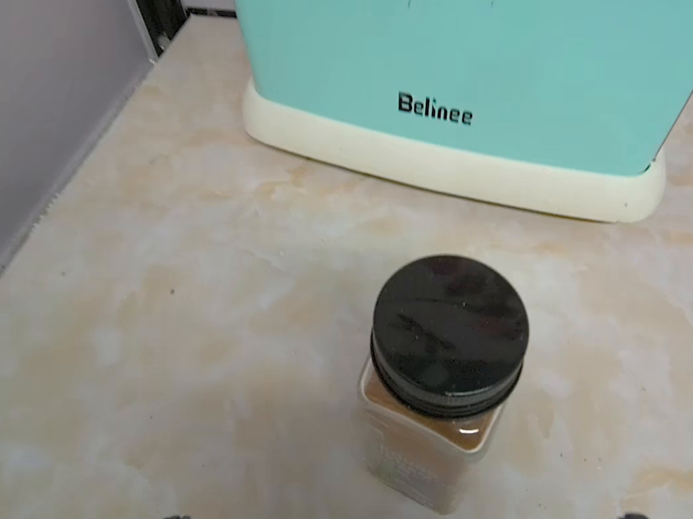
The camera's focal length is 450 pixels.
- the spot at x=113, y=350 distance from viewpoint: 23.6 cm.
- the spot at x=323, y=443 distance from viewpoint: 19.9 cm.
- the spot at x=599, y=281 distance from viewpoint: 24.3 cm.
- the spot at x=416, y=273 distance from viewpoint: 12.5 cm.
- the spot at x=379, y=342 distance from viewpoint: 11.2 cm.
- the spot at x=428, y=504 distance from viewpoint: 16.8 cm.
